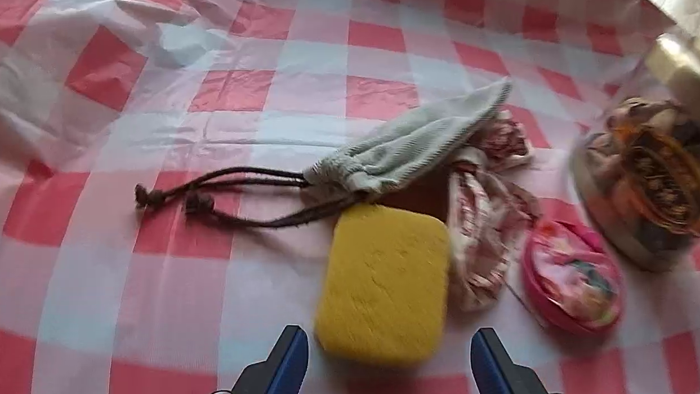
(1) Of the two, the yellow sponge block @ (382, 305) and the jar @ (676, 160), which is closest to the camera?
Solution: The yellow sponge block
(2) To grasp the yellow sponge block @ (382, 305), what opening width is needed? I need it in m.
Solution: 0.048 m
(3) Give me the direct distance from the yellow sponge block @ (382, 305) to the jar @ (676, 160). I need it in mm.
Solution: 192 mm
